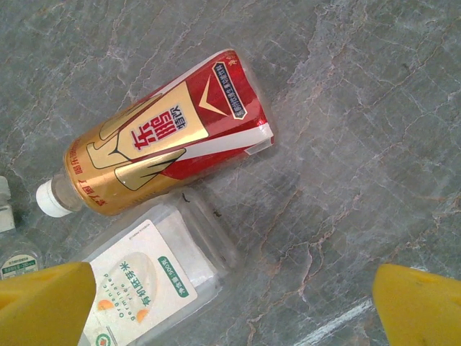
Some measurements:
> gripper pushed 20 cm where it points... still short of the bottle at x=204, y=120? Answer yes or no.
no
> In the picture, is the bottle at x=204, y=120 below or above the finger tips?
above
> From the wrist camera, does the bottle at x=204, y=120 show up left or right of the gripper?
left
